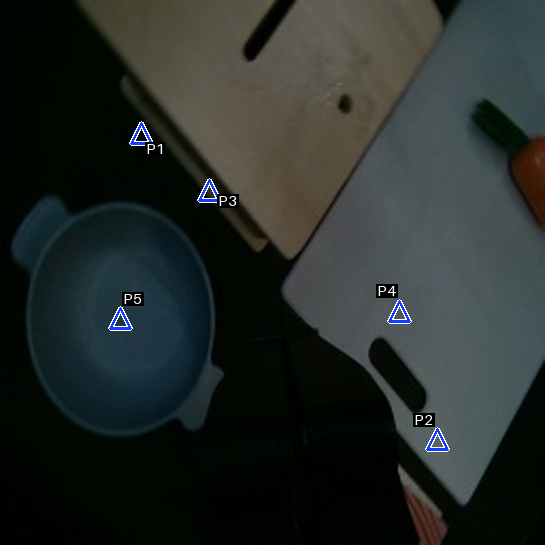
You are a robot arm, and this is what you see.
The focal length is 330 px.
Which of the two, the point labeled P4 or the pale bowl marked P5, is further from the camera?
The point labeled P4 is deeper.
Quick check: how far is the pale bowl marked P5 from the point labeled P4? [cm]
Approximately 24.6 centimetres.
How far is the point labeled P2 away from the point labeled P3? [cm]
It comes to 28.6 centimetres.
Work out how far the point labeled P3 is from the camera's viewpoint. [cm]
26.1 centimetres from the camera.
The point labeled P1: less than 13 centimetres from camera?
no
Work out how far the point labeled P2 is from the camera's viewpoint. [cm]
It's 33.0 centimetres away.
